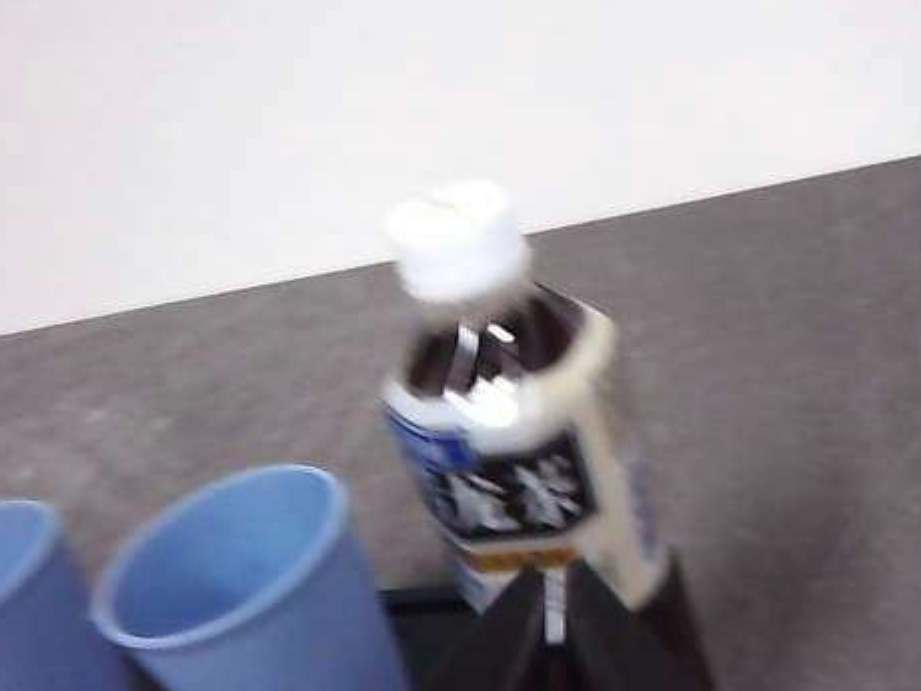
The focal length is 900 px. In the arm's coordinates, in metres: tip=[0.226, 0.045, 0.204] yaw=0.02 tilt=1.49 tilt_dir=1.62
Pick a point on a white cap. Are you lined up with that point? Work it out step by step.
White cap: at (461, 247)
Spot straight below the gripper: below the picture
Offset right in the picture ≈ -0.017 m
Offset up in the picture ≈ 0.107 m
Picture right, in the arm's axes = (cos(yaw), sin(yaw)) = (cos(0.02), sin(0.02)) = (1.000, 0.020)
Picture up, in the arm's axes = (-sin(yaw), cos(yaw)) = (-0.020, 1.000)
Move = offset right × picture right + offset up × picture up = -0.017 × (1.000, 0.020) + 0.107 × (-0.020, 1.000) = (-0.019, 0.107) m
Goal = tip + move = (0.226, 0.045) + (-0.019, 0.107) = (0.207, 0.152) m
Length of the move = √((-0.019)² + 0.107²) = 0.109 m
Lined up (within 0.02 m)? 0.109 ≥ 0.02, so no
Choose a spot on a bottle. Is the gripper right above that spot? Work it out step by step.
Bottle: at (509, 417)
Spot straight below the gripper: below the picture
Offset right in the picture ≈ -0.017 m
Offset up in the picture ≈ 0.090 m
Picture right, in the arm's axes = (cos(yaw), sin(yaw)) = (cos(0.02), sin(0.02)) = (1.000, 0.020)
Picture up, in the arm's axes = (-sin(yaw), cos(yaw)) = (-0.020, 1.000)
Move = offset right × picture right + offset up × picture up = -0.017 × (1.000, 0.020) + 0.090 × (-0.020, 1.000) = (-0.019, 0.090) m
Goal = tip + move = (0.226, 0.045) + (-0.019, 0.090) = (0.207, 0.135) m
Length of the move = √((-0.019)² + 0.090²) = 0.092 m
Lined up (within 0.02 m)? 0.092 ≥ 0.02, so no
